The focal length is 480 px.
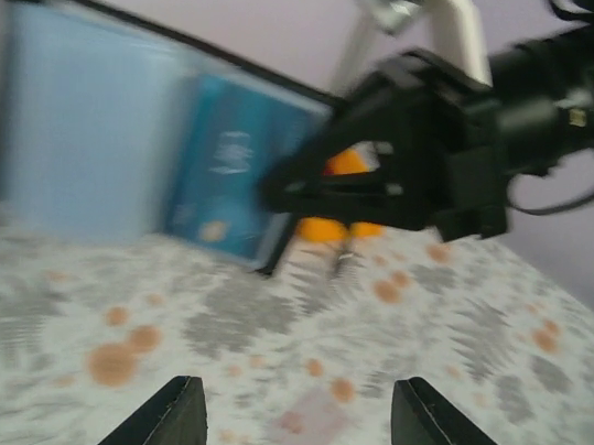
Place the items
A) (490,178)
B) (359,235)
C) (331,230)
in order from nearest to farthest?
1. (490,178)
2. (331,230)
3. (359,235)

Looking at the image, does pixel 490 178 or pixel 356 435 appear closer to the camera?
pixel 490 178

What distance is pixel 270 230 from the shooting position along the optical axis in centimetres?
24.5

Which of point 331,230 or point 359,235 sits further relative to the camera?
point 359,235

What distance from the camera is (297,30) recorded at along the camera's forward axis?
0.790 m

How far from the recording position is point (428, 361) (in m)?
0.591

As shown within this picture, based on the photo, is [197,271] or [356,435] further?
[197,271]

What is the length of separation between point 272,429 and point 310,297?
179 millimetres

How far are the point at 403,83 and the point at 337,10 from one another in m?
0.710

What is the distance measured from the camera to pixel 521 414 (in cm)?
58.0

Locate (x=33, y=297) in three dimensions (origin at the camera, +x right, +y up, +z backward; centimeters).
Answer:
(-26.9, -7.7, -47.9)

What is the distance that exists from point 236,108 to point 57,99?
7.4 centimetres

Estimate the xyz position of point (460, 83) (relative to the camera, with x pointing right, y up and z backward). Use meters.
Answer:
(0.064, 0.055, -0.190)

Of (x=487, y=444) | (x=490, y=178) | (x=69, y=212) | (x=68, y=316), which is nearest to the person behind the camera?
(x=487, y=444)

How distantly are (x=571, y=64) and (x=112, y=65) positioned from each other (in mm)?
189

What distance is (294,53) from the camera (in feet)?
2.713

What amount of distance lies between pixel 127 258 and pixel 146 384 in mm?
159

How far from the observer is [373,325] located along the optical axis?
60.4 centimetres

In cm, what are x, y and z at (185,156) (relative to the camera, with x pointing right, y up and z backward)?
(-5.3, 3.1, -22.5)

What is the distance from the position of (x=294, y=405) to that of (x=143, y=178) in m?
0.351

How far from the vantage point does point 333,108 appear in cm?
21.9

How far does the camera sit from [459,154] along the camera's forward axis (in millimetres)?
184

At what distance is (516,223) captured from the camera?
0.883 meters
